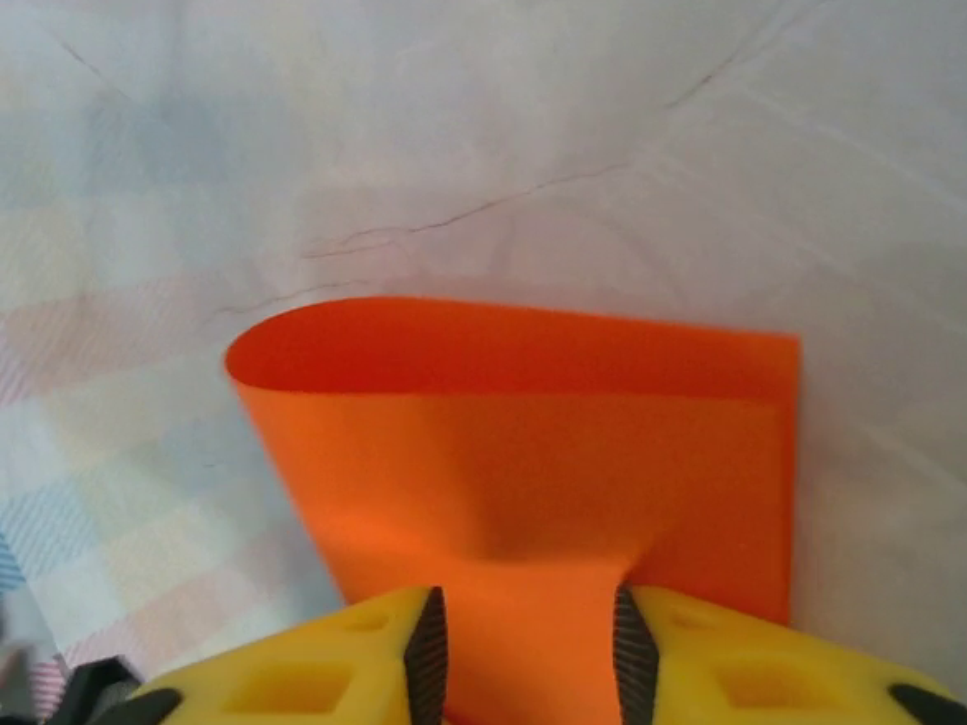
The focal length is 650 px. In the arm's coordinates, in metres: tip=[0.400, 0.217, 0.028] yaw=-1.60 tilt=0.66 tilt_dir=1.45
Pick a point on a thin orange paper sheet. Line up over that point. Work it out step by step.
Thin orange paper sheet: at (518, 458)
Where the gripper would land: (576, 573)
Error right in the image ≈ -0.009 m
Error up in the image ≈ 0.019 m
Image right, in the arm's axes = (cos(yaw), sin(yaw)) = (cos(-1.60), sin(-1.60)) = (-0.029, -1.000)
Image up, in the arm's axes = (-sin(yaw), cos(yaw)) = (1.000, -0.029)
Move = error right × image right + error up × image up = -0.009 × (-0.029, -1.000) + 0.019 × (1.000, -0.029) = (0.019, 0.008) m
Goal = tip + move = (0.400, 0.217) + (0.019, 0.008) = (0.419, 0.225) m
Length of the move = √(0.019² + 0.008²) = 0.021 m
Lined up before moving (within 0.02 m)? 0.021 ≥ 0.02, so no
